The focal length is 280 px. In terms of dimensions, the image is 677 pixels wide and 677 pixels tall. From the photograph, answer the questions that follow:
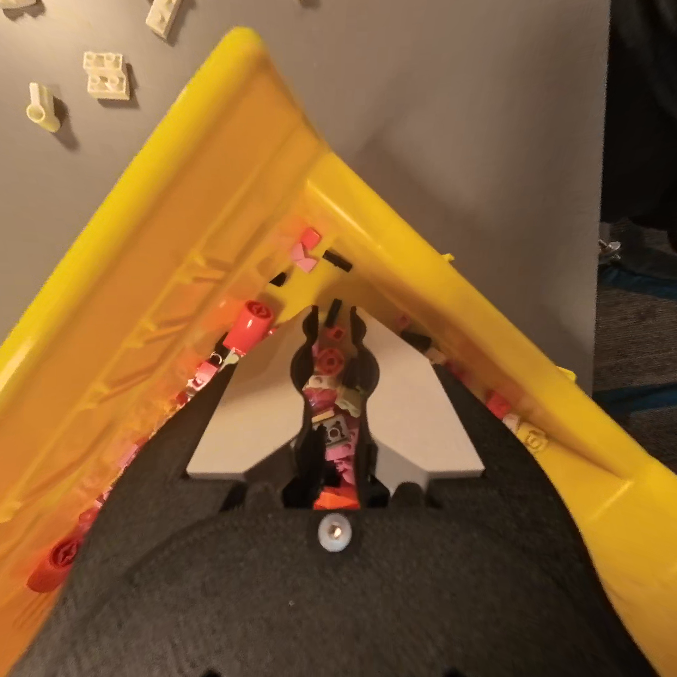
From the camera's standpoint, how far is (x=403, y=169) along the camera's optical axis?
0.147 metres

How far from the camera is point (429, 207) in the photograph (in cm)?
15.2

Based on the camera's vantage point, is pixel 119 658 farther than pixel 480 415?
No

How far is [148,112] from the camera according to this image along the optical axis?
0.443ft

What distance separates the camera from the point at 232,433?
72 millimetres

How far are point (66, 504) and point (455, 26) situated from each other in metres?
0.290

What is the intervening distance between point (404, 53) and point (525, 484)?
0.610ft

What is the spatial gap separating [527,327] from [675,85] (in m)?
0.236

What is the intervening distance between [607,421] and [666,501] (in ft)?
0.125

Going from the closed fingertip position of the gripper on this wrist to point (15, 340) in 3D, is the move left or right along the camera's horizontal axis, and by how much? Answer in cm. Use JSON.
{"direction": "left", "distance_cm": 6.1}

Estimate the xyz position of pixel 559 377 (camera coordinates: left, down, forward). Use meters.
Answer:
(-0.091, 0.016, 0.117)

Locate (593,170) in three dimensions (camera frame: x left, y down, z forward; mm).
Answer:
(-138, -90, 153)

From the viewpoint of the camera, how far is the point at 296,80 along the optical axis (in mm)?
137

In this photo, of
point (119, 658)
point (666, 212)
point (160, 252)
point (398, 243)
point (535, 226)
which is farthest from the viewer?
point (666, 212)

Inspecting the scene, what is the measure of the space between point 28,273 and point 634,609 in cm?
30.6

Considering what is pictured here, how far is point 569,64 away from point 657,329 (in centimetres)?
116.3

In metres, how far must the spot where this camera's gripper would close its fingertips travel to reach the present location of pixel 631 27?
0.295

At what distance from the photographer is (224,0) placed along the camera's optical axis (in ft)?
0.422

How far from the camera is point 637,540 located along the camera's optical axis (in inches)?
4.61

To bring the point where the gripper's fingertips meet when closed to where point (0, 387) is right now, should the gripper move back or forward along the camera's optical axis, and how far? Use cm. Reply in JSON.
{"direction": "back", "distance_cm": 9.7}

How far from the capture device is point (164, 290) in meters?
0.075

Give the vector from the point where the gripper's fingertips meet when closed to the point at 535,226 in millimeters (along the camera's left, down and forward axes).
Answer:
(-109, -47, 5)

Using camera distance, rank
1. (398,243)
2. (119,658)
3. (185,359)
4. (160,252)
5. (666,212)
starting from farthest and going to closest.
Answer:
(666,212) → (185,359) → (398,243) → (160,252) → (119,658)

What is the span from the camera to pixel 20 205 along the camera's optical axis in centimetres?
13.8

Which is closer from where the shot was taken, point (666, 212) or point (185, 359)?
point (185, 359)

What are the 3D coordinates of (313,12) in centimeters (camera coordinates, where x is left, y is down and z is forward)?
(1.2, -15.1, 13.2)

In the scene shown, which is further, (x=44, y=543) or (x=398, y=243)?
(x=44, y=543)
